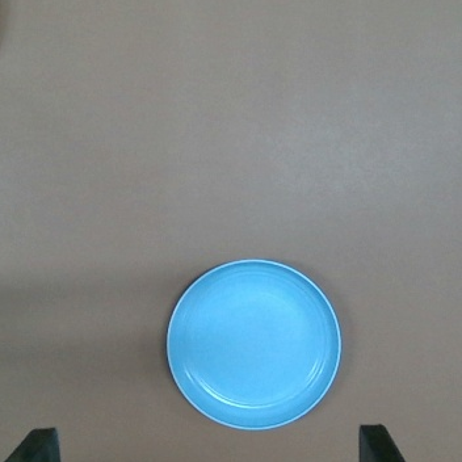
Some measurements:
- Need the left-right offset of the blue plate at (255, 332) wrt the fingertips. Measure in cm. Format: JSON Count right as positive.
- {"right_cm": 2.7}
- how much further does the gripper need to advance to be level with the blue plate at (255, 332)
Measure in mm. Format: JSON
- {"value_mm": 420}
